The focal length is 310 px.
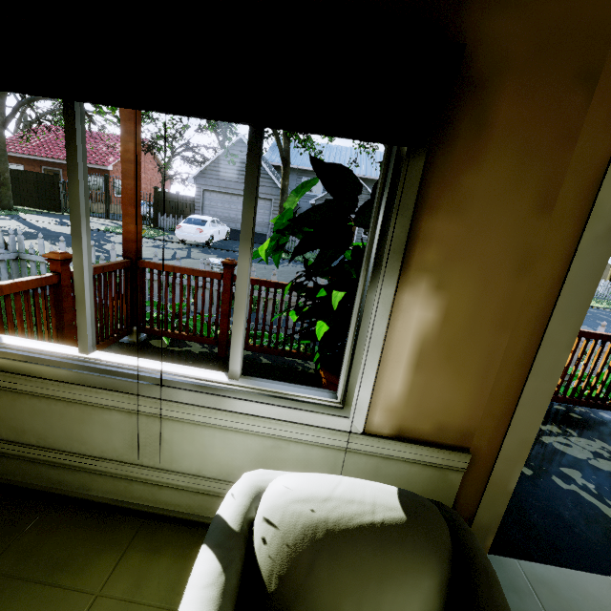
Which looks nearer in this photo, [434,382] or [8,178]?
[434,382]

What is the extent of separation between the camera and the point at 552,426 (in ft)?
9.91

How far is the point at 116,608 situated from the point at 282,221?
7.56 ft

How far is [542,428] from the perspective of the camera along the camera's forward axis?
2.96 m

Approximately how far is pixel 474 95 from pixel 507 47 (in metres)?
0.16

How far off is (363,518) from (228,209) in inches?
904

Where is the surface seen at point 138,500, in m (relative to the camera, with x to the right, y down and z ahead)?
(-0.88, 1.04, 1.62)

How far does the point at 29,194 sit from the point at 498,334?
1121 inches

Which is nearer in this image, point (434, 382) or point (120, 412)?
point (434, 382)

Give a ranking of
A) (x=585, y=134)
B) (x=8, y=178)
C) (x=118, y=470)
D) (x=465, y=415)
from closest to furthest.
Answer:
(x=585, y=134) → (x=465, y=415) → (x=118, y=470) → (x=8, y=178)

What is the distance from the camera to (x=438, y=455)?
1.39 metres

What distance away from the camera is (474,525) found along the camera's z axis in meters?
1.50

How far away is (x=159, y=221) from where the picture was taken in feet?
67.1

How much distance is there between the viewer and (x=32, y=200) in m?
20.7

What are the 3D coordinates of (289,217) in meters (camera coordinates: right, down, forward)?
(-0.13, -0.71, 2.45)

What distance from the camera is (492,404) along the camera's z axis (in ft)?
4.37

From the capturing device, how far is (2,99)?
17.1 m

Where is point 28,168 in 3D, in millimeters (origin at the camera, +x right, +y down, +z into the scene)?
(-23348, -11533, 25719)

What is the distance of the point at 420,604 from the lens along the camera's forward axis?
78 cm

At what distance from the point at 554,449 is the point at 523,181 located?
8.85ft

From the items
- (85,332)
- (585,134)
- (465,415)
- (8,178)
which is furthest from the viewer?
(8,178)

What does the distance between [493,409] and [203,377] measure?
131 cm

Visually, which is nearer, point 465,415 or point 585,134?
point 585,134
